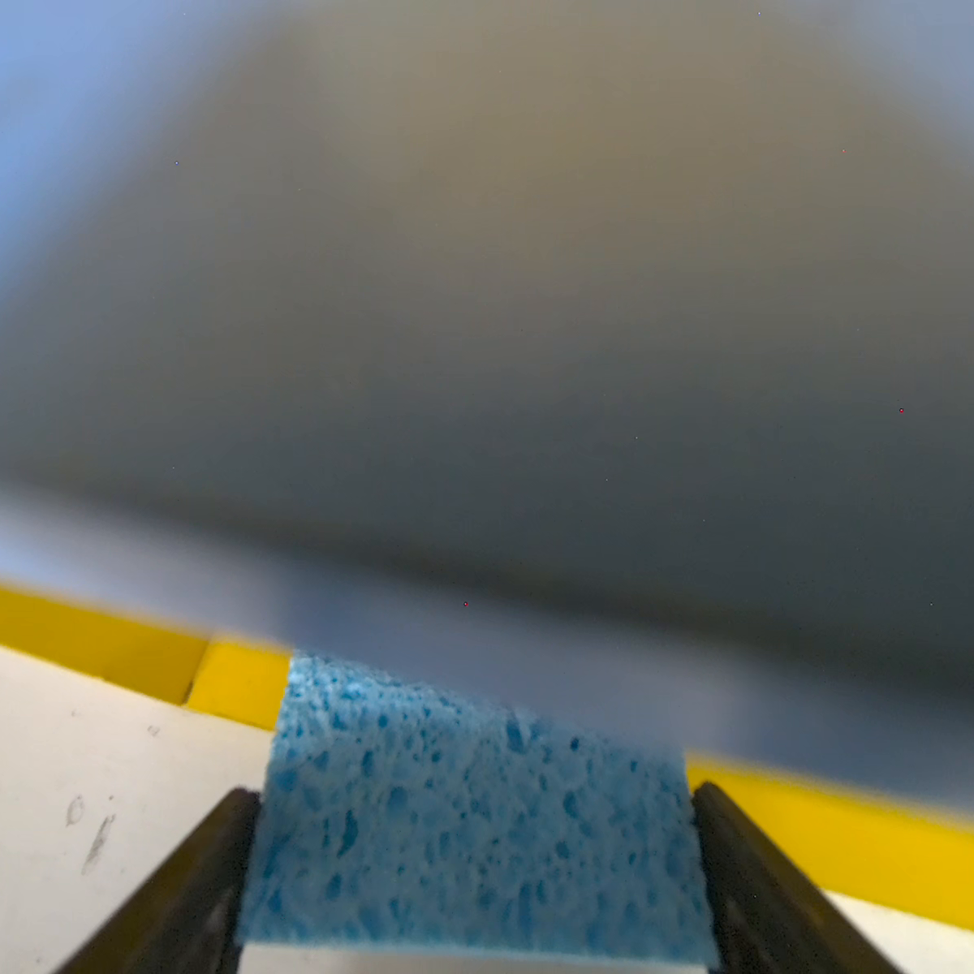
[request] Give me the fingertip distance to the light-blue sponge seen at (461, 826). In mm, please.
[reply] 17
